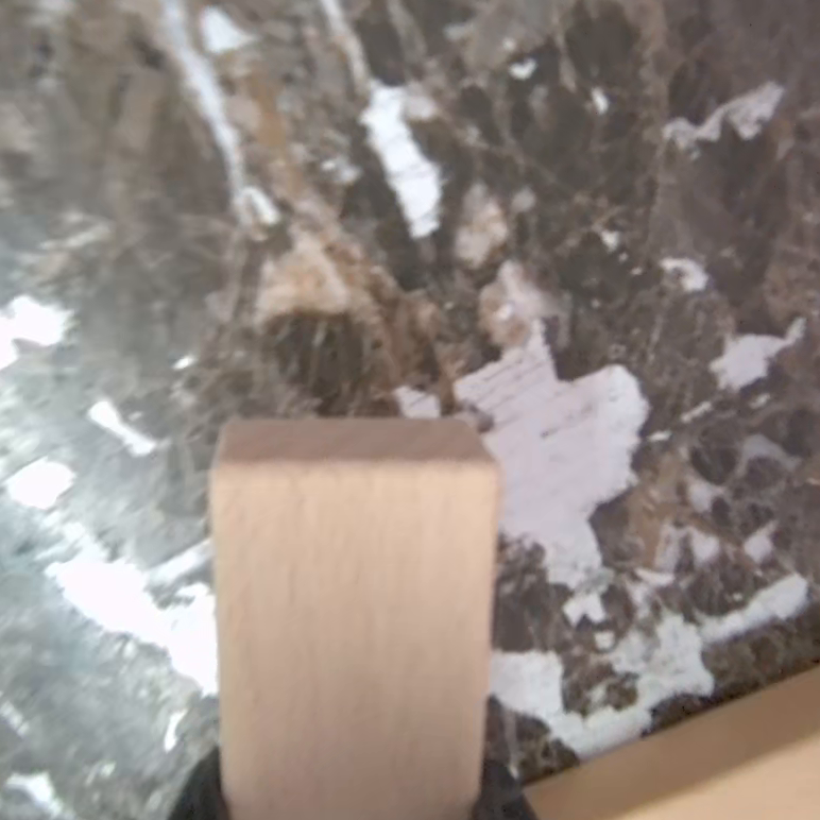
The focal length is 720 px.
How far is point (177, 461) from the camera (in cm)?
11.8
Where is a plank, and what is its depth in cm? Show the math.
Position in the image: (349, 506)
Opposite edges: (220, 725), (482, 725)
Size in the image = 482 − 220 = 262 px
Physical size ≈ 2.7 cm
Distance = focal length × physical size ÷ size in the image = 720 × 2.7 ÷ 262 = 7.4 cm
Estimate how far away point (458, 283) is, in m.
0.114
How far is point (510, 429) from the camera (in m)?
0.121
